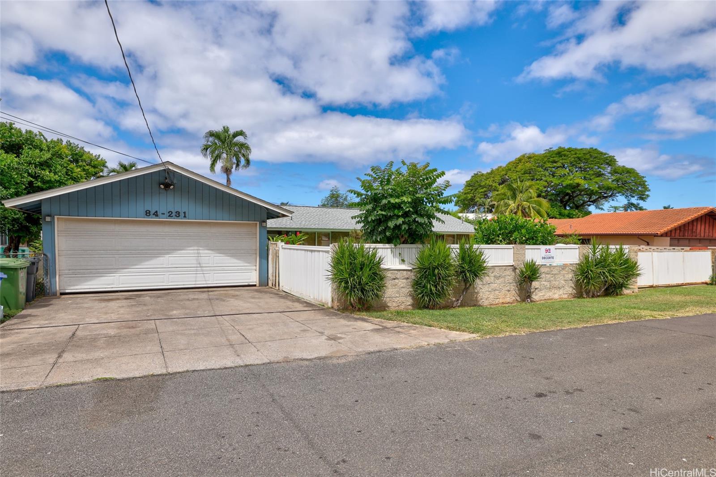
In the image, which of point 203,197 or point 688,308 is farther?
point 203,197

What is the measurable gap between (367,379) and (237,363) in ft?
6.07

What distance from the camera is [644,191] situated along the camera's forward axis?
42.8 meters

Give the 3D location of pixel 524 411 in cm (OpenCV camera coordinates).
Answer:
(164, 170, 393)

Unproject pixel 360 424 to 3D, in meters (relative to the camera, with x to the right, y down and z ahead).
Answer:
(0.02, 1.69, 3.63)

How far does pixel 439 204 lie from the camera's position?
10.0 meters

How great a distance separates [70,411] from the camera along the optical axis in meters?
3.83

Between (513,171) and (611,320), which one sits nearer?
(611,320)

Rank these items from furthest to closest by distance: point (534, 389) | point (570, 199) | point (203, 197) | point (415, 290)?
point (570, 199)
point (203, 197)
point (415, 290)
point (534, 389)

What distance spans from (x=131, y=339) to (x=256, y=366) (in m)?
2.69

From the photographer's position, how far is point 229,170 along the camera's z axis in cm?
3055

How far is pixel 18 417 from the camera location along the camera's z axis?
370 cm

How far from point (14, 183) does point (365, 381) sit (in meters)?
17.0

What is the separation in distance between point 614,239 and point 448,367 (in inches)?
994

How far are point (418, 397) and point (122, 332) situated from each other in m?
5.54

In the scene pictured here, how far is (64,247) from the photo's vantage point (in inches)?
453

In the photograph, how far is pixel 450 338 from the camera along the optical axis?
6965mm

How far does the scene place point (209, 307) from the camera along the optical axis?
984cm

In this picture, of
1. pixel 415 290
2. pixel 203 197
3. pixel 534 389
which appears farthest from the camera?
pixel 203 197

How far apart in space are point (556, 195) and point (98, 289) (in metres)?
45.1

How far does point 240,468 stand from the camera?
292cm

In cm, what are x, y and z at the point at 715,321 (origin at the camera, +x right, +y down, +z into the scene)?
(791, 183, 883)

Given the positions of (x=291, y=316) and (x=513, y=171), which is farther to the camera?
(x=513, y=171)
